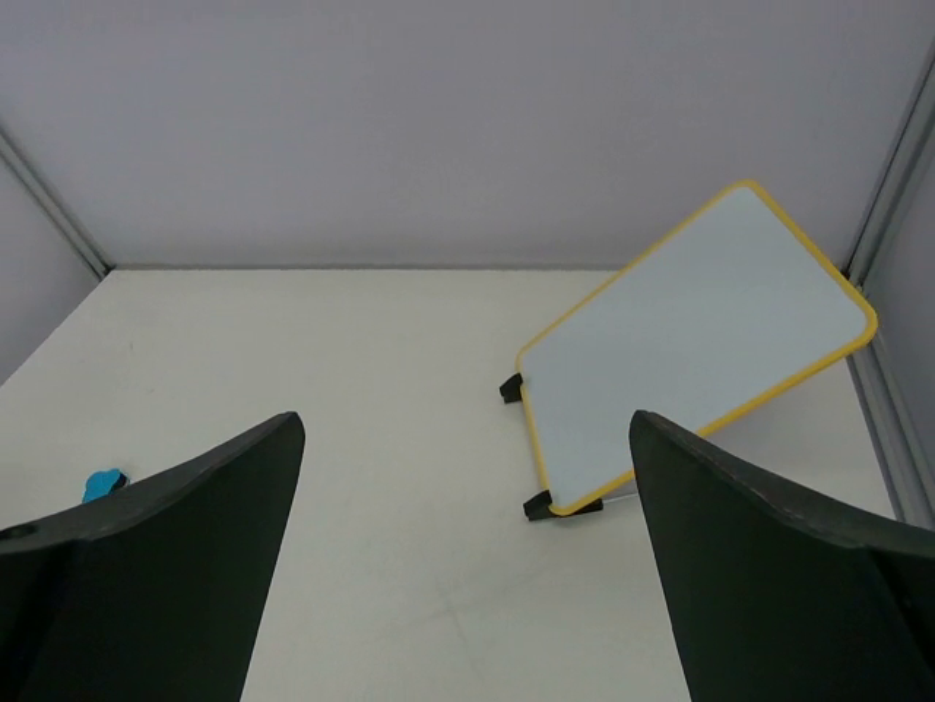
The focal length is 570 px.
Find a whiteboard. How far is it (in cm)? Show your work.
Location: (732, 310)
Edge pixels: (528, 422), (820, 252)
Apparent span = √((820 - 528)² + (422 - 252)²) = 338 px
True span ≈ 29.3 cm
Depth = focal length × true span / apparent span = 570 × 29.3 / 338 = 49.4 cm
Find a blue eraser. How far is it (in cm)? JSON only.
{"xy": [98, 483], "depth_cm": 63.2}
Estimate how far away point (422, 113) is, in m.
0.69
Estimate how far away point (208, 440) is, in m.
0.68
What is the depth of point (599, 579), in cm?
49.5
